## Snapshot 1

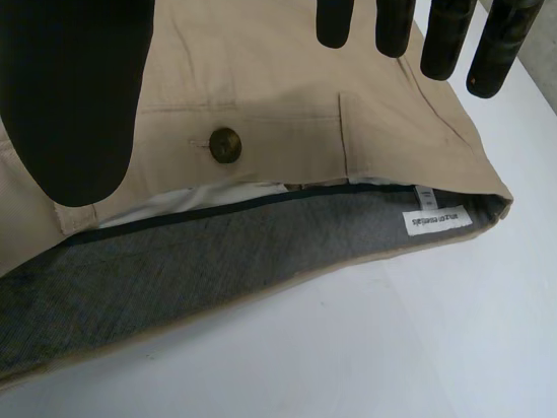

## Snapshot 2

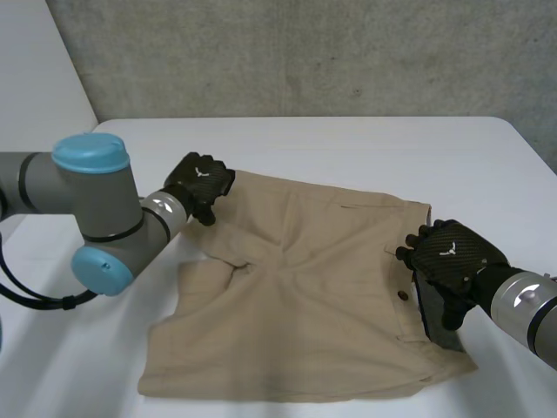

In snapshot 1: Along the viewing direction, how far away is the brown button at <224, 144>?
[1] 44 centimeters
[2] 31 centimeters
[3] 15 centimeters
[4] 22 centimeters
4
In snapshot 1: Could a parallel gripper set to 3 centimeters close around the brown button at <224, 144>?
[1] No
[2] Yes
2
